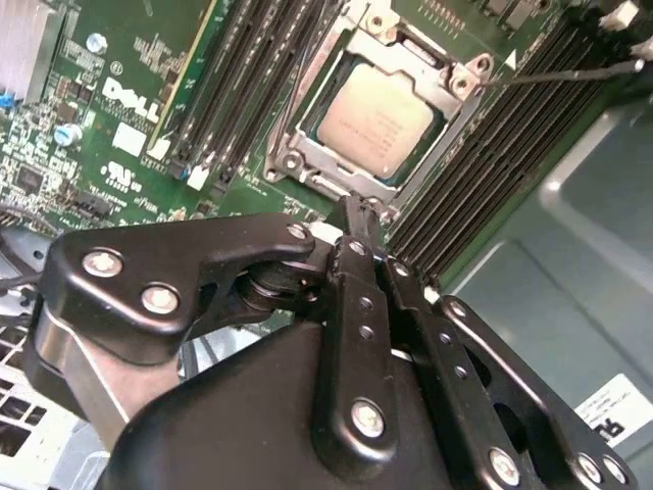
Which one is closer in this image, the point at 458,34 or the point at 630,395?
the point at 630,395

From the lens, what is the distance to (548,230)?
0.624ft

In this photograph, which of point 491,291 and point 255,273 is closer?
point 255,273

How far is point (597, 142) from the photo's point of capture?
194 mm

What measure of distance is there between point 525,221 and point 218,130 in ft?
0.525

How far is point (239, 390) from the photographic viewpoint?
0.064 metres

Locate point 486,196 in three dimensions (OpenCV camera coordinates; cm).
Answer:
(8.4, -2.4, 21.0)

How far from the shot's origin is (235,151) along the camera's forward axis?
0.642 ft

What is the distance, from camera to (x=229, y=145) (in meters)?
0.194

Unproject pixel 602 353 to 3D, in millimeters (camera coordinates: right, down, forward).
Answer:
(98, 39, 141)

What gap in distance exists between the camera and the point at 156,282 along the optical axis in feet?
0.237

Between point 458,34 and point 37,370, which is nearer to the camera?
point 37,370

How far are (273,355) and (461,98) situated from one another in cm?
15.7

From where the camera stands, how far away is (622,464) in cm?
8.5

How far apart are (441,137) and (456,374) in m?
0.138

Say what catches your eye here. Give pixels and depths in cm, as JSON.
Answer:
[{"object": "cpu", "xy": [375, 119], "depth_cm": 18.5}, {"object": "metal-framed socket", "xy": [303, 138], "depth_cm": 18.9}]

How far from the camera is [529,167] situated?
204mm
